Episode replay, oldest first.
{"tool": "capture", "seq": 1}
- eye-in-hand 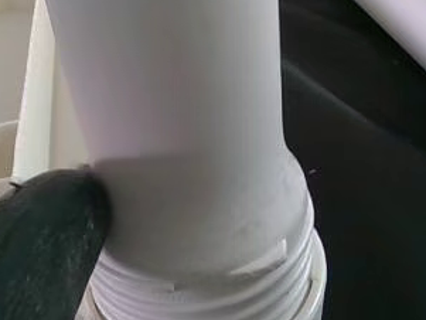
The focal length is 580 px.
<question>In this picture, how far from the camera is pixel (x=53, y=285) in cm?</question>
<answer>7.4 centimeters.</answer>
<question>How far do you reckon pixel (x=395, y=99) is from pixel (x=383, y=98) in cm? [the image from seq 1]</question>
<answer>0.5 centimeters.</answer>
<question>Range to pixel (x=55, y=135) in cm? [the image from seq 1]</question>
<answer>17.5 centimeters.</answer>
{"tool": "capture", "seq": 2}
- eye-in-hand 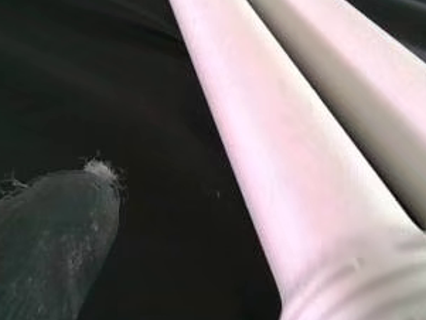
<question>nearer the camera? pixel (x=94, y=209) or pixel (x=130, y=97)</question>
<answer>Pixel (x=94, y=209).</answer>
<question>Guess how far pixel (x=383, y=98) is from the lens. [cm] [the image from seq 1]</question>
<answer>22.7 centimeters.</answer>
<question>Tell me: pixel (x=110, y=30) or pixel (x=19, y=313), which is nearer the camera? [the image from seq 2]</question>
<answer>Pixel (x=19, y=313).</answer>
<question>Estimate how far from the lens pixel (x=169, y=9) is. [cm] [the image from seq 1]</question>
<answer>7.2 centimeters.</answer>
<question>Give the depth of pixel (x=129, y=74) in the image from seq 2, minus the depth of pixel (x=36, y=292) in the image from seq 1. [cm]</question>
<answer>15.7 centimeters.</answer>
